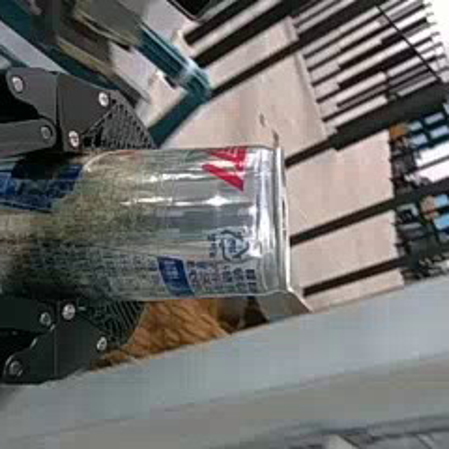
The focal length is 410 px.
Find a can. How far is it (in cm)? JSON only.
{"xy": [126, 225], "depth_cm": 12.8}
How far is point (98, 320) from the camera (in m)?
0.144
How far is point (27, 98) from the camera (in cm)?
11.3
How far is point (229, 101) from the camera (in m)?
1.634
